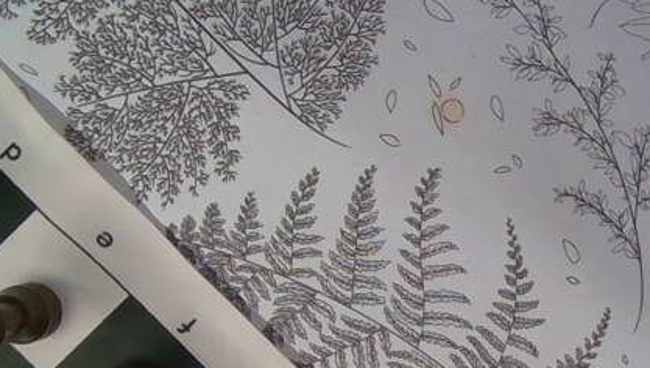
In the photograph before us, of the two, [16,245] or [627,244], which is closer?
[627,244]

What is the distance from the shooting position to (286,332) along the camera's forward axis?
213mm

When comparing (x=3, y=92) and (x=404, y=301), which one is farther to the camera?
(x=3, y=92)

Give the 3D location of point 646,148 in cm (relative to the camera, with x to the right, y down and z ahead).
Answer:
(10.3, -1.2, 20.2)

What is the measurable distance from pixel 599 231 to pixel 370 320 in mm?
79

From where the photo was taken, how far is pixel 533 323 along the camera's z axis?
0.202 metres

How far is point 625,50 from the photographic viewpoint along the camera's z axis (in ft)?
0.677

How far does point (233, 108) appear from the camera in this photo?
22.1 centimetres

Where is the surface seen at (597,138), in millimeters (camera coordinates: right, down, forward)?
(87, -15, 205)

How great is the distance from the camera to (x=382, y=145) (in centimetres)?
21.4

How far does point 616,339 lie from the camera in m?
0.198

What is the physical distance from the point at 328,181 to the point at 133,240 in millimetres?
63

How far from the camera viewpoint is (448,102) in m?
0.213

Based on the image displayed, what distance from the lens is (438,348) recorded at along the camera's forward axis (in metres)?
0.206

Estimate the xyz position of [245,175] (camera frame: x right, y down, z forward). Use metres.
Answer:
(-0.023, -0.002, 0.219)

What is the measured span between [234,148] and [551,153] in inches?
3.92

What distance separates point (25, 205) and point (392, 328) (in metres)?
0.118

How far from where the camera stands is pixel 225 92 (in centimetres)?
22.2

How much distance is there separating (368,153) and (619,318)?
0.096 m

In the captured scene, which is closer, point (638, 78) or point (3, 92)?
point (638, 78)

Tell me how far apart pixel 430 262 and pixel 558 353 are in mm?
50
